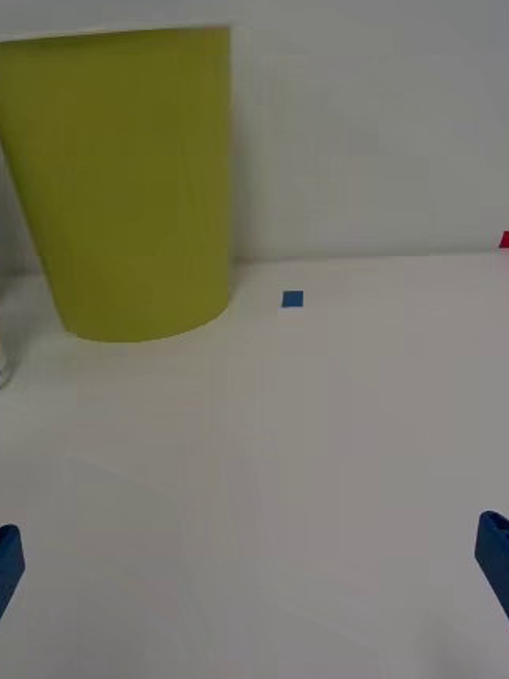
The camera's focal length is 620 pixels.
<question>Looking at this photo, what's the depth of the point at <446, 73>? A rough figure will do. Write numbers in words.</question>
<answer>fifty-eight centimetres</answer>
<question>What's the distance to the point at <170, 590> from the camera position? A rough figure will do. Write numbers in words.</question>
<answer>twenty-eight centimetres</answer>
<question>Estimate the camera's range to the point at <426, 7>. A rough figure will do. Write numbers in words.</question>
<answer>fifty-five centimetres</answer>
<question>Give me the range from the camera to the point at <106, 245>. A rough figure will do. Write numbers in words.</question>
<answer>forty-seven centimetres</answer>
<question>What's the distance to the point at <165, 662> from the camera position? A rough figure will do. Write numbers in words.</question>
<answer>twenty-four centimetres</answer>
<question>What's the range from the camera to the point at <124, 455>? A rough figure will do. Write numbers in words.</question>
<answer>thirty-seven centimetres</answer>
